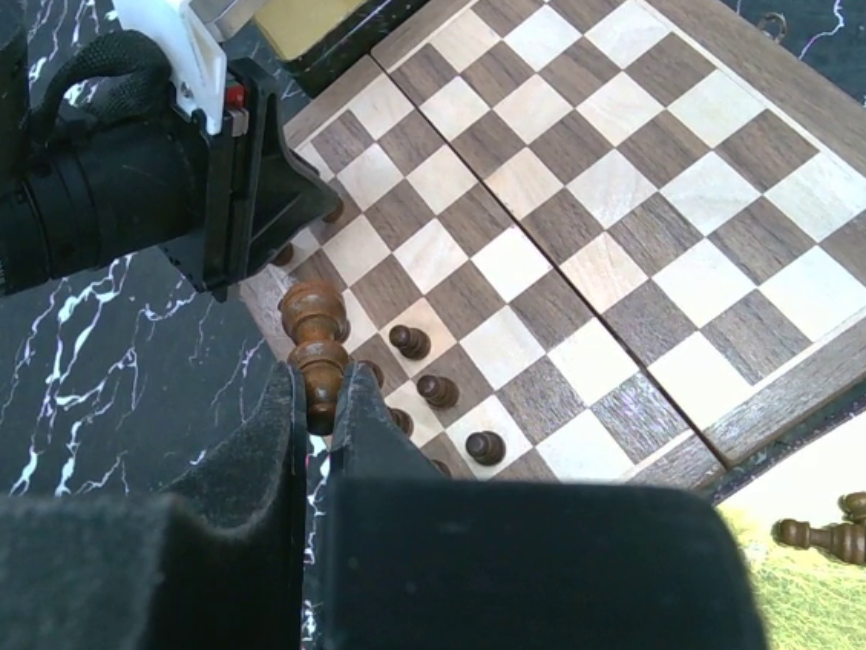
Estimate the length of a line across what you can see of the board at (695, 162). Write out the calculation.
True size: about 14.3 cm
Edge pixels: (564, 276), (806, 66)
Size in the image = sqrt((806 - 564)^2 + (276 - 66)^2) = 320 px
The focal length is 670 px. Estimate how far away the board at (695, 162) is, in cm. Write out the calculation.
Depth = focal length * true size / size in the image = 670 * 14.3 / 320 = 29.9 cm
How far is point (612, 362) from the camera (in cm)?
29.6
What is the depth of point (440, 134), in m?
0.36
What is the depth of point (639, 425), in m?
0.28
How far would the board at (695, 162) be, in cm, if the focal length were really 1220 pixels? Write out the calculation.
Depth = focal length * true size / size in the image = 1220 * 14.3 / 320 = 54.5 cm
